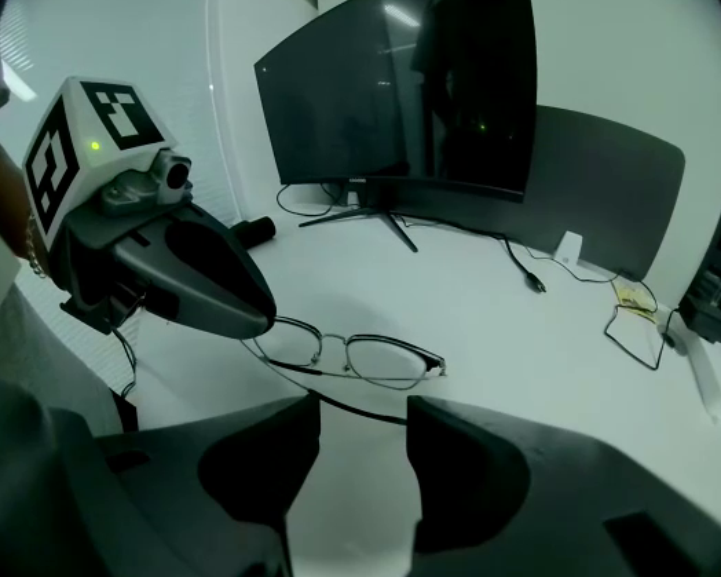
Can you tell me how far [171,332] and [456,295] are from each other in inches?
16.13

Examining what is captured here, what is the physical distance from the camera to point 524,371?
0.513 ft

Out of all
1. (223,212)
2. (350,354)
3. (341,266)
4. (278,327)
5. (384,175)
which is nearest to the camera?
(350,354)

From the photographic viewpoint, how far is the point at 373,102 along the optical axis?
11.91 inches

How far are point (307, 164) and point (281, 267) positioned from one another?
30.7 centimetres

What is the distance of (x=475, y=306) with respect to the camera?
23.6 cm

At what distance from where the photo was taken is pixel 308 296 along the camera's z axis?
283 mm

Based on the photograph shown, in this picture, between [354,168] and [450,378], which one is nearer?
[450,378]

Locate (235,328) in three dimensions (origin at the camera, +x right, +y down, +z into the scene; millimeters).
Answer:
(-79, 25, 120)

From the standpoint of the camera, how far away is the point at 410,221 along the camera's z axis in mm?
496

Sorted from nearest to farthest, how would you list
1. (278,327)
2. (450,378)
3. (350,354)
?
(450,378) < (350,354) < (278,327)

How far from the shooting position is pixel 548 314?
8.18 inches

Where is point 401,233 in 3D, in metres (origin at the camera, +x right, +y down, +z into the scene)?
(0.083, -0.112, 0.414)

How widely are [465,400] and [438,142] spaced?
1.166ft

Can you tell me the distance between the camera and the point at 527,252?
0.333 m

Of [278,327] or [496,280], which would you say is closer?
[278,327]

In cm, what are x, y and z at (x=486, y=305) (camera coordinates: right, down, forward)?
(15.6, 2.0, 23.5)

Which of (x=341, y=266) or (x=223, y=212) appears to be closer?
(x=341, y=266)

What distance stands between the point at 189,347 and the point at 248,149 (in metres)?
0.762

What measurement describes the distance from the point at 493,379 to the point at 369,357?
0.115 meters

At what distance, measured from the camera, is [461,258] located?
13.13 inches

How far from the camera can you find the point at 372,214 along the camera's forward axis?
0.552 metres

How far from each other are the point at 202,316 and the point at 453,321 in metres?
0.228
